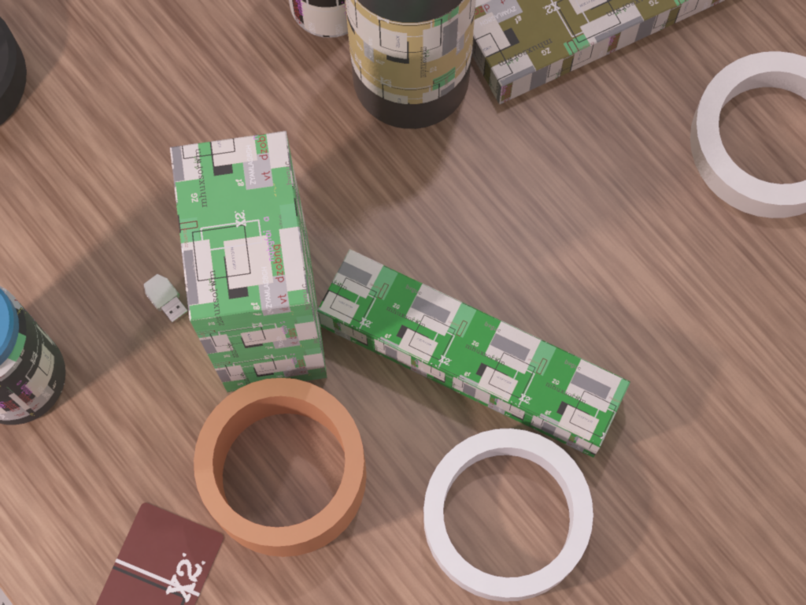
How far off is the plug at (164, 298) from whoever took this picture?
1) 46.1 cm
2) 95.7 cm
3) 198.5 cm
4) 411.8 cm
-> 2
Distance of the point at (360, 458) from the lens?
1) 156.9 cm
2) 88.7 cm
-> 2
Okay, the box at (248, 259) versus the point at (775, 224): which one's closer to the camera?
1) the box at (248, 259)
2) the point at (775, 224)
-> 1
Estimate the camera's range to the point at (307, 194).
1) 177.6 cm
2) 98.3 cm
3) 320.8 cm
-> 2
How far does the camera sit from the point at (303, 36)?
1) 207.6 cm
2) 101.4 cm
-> 2
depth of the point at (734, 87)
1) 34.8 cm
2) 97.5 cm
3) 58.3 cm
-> 2
